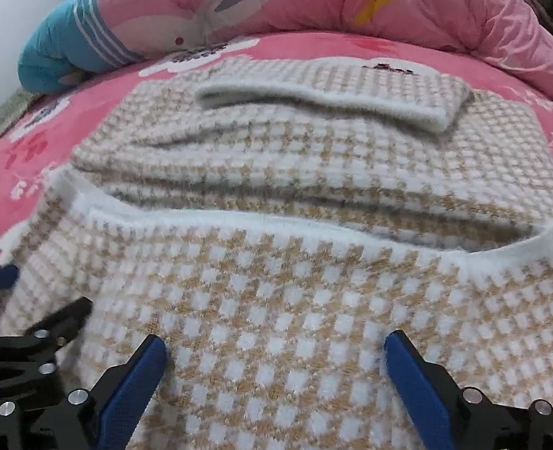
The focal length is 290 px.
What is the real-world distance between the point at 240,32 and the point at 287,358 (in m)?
0.66

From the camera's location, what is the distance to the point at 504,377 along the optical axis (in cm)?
8.6

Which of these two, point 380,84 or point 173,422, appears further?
point 380,84

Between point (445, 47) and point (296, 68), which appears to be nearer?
point (296, 68)

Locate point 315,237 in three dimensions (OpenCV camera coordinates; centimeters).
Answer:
(1.8, 0.6, 13.0)

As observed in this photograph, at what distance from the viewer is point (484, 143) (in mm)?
169

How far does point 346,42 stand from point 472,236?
0.45 meters

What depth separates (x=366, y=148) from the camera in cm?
16.5

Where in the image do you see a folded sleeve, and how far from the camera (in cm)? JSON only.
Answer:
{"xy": [323, 94], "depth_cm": 19.7}

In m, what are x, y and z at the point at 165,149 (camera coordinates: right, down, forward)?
(-0.084, -0.059, 0.205)

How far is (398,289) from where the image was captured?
4.59 inches

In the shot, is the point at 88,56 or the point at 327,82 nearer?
the point at 327,82

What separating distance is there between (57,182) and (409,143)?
266 mm

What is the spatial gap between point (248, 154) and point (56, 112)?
2.000ft

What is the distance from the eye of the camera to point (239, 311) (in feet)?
0.38

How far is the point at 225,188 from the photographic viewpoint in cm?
16.2

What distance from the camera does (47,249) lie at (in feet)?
0.57

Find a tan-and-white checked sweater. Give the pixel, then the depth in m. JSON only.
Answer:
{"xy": [300, 277], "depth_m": 0.123}

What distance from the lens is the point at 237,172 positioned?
6.19 inches
